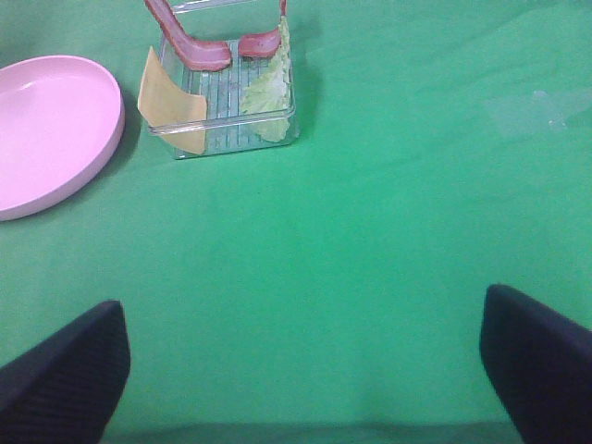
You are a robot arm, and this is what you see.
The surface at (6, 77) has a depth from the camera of 51.1cm.
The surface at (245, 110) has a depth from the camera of 46.7cm.
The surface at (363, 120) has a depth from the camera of 44.1cm.
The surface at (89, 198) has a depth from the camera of 43.2cm.
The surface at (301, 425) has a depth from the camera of 30.2cm.
